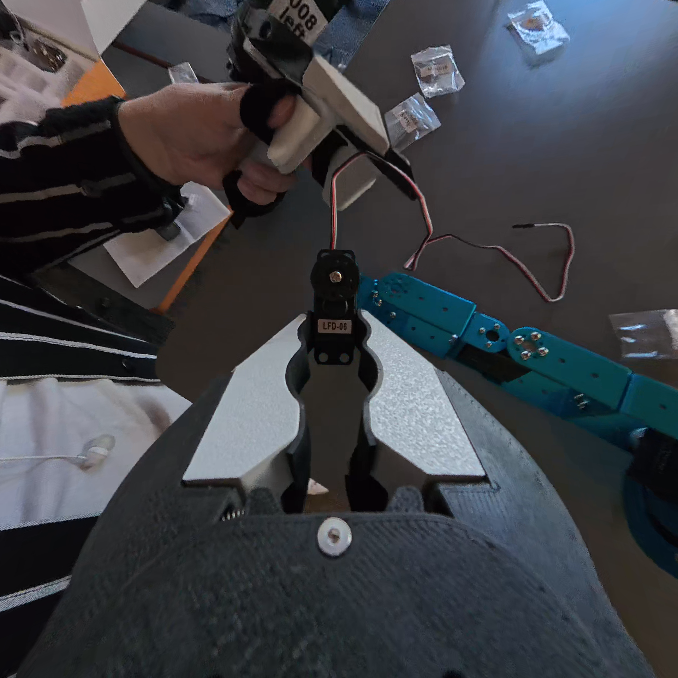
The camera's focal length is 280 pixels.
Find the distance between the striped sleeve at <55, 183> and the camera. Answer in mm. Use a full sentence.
Along the camera's viewing axis, the striped sleeve at <55, 183> is 236 mm out.
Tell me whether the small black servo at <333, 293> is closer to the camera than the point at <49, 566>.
yes
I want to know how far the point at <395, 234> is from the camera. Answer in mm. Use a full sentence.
The camera is separated from the point at <395, 234> by 265 mm.
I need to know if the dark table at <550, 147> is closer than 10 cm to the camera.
no
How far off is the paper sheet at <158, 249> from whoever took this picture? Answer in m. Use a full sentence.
From the viewpoint of this photo, the paper sheet at <158, 249> is 0.664 m away.
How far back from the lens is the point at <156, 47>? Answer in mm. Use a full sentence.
The point at <156, 47> has a depth from the camera of 794 mm.
